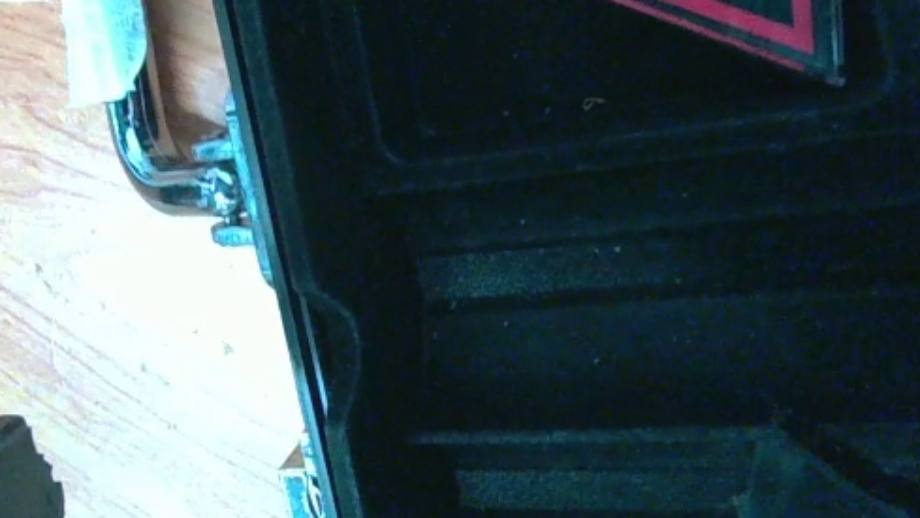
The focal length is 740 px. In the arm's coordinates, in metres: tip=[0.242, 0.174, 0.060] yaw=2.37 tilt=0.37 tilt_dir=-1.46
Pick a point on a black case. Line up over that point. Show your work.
Black case: pixel (640, 356)
Spot straight below the gripper: (461, 337)
Offset right in the picture ≈ 0.030 m
Offset up in the picture ≈ 0.000 m
Picture right, in the arm's axes = (cos(yaw), sin(yaw)) = (cos(2.37), sin(2.37)) = (-0.717, 0.697)
Picture up, in the arm's axes = (-sin(yaw), cos(yaw)) = (-0.697, -0.717)
Move = offset right × picture right + offset up × picture up = 0.030 × (-0.717, 0.697) + 0.000 × (-0.697, -0.717) = (-0.022, 0.021) m
New position = tip + move = (0.242, 0.174) + (-0.022, 0.021) = (0.220, 0.195) m
Distance to move = √((-0.022)² + 0.021²) = 0.030 m
Already lined up (within 0.02 m)? 0.030 ≥ 0.02, so no
